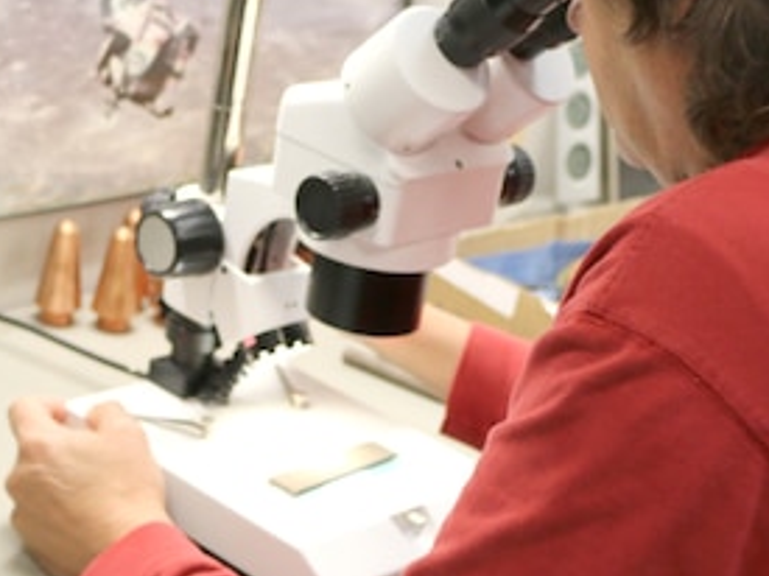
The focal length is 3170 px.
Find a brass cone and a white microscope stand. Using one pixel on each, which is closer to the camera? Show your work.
Brass cone: at (118, 283), depth ~ 204.8 cm
White microscope stand: at (295, 454), depth ~ 179.0 cm
Comparison: 179.0 < 204.8
Closer to the camera: white microscope stand
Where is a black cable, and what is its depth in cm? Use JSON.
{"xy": [40, 336], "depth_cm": 203.4}
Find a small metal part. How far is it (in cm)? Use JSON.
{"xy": [60, 278], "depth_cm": 205.0}
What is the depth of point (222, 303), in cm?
182.0
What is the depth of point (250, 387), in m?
1.863
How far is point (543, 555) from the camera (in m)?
1.380
